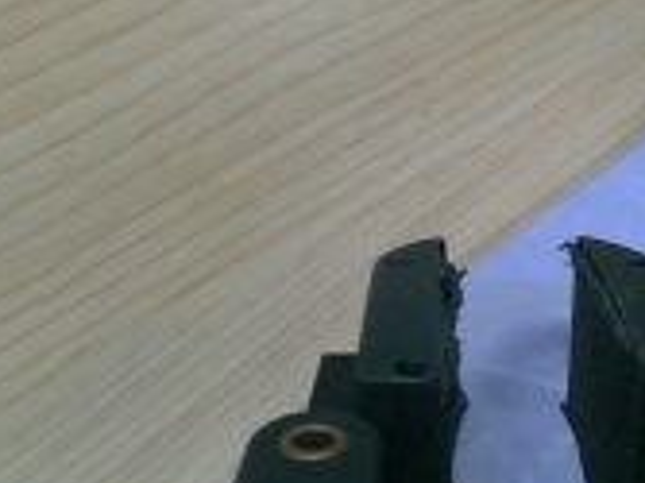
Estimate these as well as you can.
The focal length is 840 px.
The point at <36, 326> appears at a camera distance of 16cm.
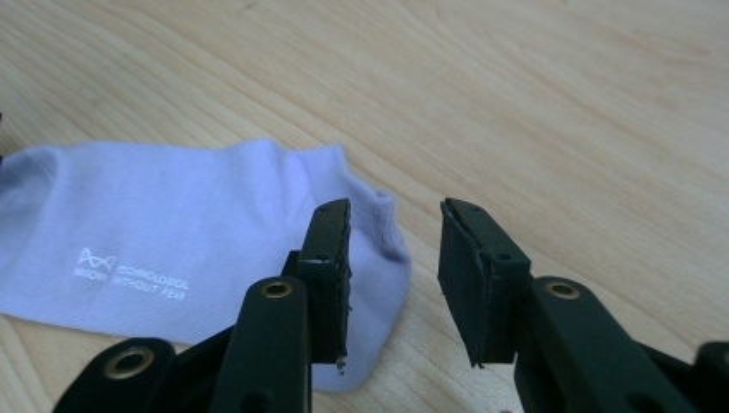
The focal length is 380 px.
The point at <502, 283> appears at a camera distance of 7cm.
